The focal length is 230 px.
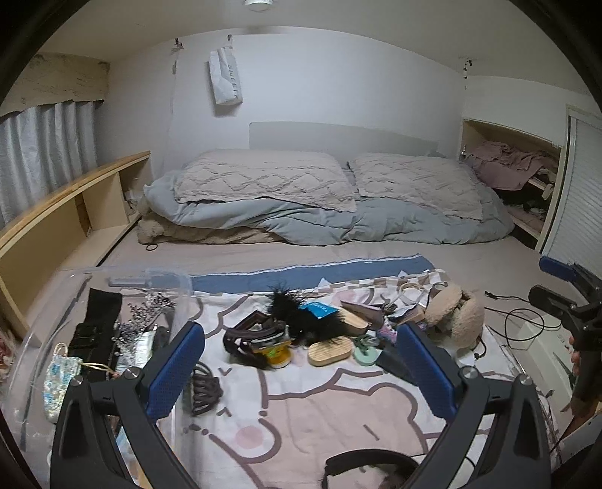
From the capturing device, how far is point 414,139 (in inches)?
45.50

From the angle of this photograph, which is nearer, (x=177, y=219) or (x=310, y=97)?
(x=177, y=219)

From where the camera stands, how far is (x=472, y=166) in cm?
110.9

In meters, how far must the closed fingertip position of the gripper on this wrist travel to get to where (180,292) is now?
0.239

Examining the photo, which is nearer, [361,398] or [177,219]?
[361,398]

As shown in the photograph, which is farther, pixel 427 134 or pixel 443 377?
pixel 427 134

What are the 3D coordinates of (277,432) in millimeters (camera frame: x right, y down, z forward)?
(-34, 278, 291)

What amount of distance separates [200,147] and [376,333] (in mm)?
1146

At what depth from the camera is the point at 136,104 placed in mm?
790

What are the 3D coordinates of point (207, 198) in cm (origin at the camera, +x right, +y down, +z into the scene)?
(-32.2, -20.9, 75.1)

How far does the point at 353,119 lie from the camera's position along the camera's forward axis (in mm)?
1062

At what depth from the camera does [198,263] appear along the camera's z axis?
27.15 inches

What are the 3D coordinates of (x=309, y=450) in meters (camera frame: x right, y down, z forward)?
(0.016, 0.293, 0.264)

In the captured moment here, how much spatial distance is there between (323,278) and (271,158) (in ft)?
1.855

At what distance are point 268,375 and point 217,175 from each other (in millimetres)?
693

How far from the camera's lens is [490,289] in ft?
1.915

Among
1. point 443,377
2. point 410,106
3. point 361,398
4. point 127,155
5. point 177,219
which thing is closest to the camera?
point 443,377

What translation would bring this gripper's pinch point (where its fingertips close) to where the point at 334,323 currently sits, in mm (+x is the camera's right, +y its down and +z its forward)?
(72, 98, 322)

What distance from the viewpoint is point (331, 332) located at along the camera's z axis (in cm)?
44.5

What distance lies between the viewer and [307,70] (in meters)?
0.884

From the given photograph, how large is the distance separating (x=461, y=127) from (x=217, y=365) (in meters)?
1.853

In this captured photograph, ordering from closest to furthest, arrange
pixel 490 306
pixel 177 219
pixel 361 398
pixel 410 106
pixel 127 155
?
pixel 361 398, pixel 490 306, pixel 177 219, pixel 127 155, pixel 410 106

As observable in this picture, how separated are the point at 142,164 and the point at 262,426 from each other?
1.305 metres

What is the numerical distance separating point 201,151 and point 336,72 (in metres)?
0.823

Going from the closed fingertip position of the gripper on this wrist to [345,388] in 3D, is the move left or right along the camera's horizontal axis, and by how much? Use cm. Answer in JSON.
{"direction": "right", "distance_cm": 8.5}

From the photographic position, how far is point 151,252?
28.11 inches

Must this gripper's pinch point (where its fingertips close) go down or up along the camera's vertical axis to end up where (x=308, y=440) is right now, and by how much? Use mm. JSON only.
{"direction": "down", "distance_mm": 249}
